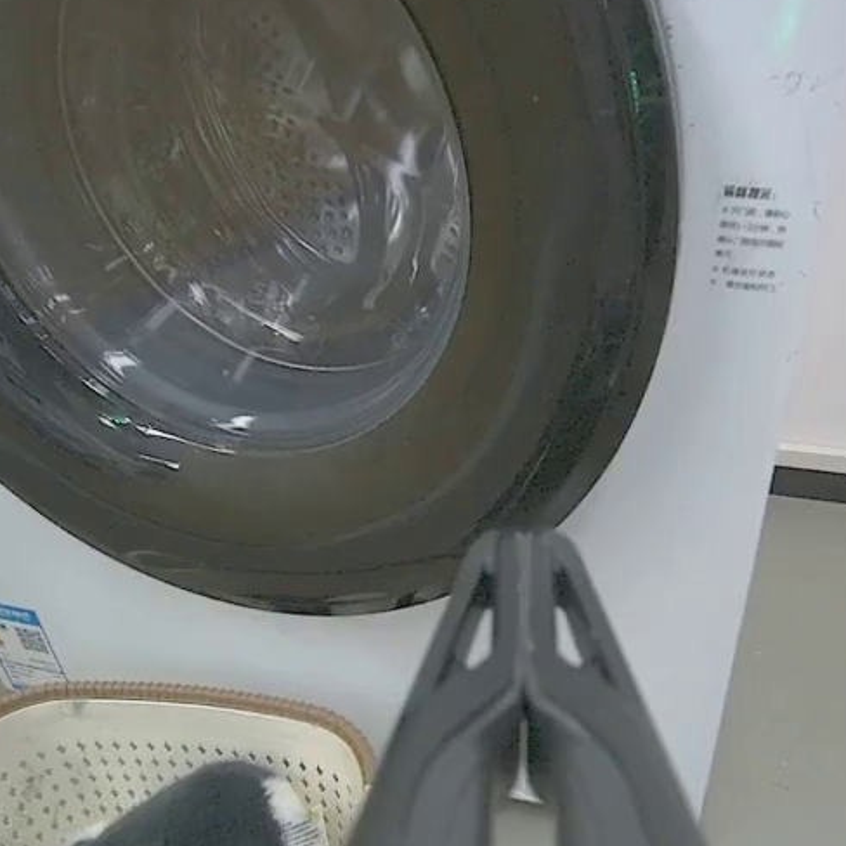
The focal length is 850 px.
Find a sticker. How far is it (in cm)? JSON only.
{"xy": [754, 214], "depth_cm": 36.5}
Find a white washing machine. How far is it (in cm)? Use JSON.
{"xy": [299, 188], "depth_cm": 45.7}
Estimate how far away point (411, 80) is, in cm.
39.4
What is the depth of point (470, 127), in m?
0.356
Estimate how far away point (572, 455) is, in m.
0.408
